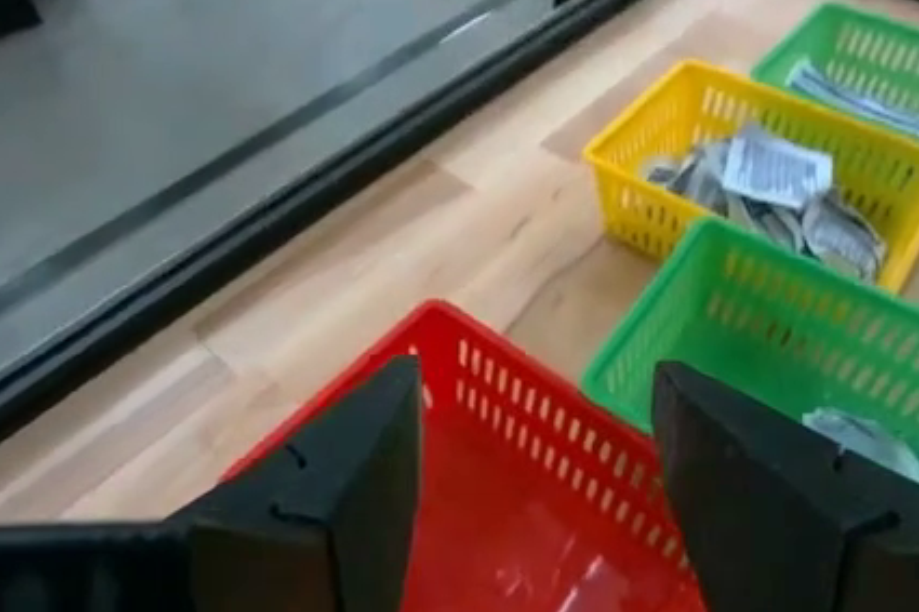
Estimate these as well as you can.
Q: Along the approach axis only, how far from the fingertips to the yellow bin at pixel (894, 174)?
A: 25.9 centimeters
Q: Is the target, the yellow bin, left or right of where the fingers are?
A: right
